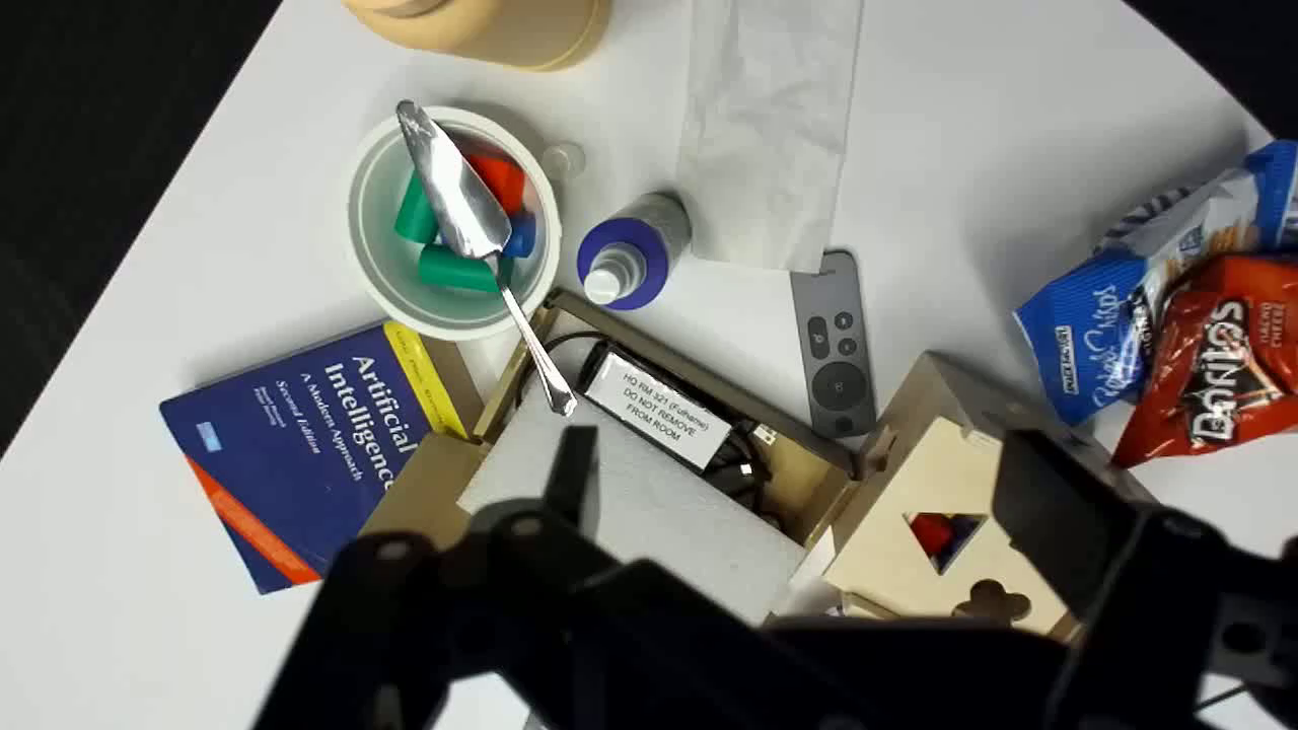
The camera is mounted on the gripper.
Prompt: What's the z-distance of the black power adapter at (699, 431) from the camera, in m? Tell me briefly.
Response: Roughly 0.536 m.

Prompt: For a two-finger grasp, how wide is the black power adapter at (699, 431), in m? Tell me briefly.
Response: Close to 0.051 m.

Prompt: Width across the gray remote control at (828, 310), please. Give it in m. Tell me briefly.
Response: That'd be about 0.045 m.

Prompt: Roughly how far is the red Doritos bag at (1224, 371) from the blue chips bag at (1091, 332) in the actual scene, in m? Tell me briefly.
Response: About 0.082 m apart.

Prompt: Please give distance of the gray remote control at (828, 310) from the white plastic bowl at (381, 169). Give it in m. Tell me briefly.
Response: I get 0.324 m.

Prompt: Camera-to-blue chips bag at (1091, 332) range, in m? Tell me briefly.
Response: I'd say 0.428 m.

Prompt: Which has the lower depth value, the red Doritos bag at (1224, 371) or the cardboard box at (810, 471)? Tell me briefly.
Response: It looks like the red Doritos bag is nearer.

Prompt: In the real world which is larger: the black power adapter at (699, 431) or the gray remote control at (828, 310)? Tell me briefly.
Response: Going with the black power adapter.

